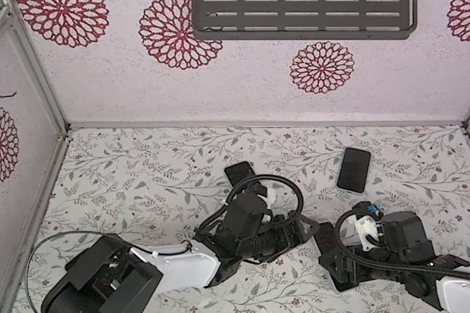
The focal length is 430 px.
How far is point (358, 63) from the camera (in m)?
1.13
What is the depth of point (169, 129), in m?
1.23
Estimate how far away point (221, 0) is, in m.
0.95
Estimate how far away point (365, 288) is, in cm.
93.1
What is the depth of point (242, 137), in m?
1.21
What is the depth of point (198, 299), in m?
0.92
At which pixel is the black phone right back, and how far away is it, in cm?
(353, 174), 114.2 cm
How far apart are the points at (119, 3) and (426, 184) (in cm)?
87.0
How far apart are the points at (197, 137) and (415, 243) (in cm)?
68.6
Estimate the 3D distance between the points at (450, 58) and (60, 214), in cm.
106.3
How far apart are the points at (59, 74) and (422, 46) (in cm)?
94.0
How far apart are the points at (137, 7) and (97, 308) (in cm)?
73.5
